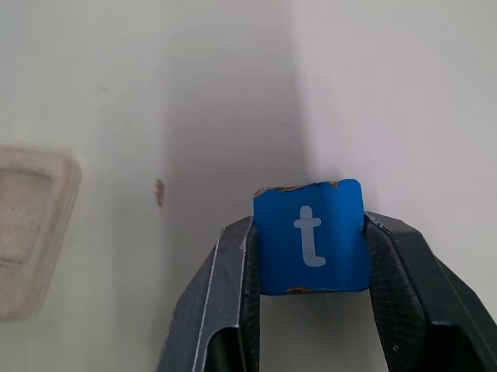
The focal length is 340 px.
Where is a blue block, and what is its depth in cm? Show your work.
Pixel: (312, 242)
Opposite edges: (307, 185), (316, 290)
Span in the image = sqrt((316 - 307)^2 + (290 - 185)^2) = 105 px
Physical span: about 3.0 cm
Distance from the camera = focal length * physical span / span in the image = 340 * 3.0 / 105 = 9.7 cm
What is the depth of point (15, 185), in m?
0.121
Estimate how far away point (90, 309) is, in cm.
11.2
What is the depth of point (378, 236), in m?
0.083
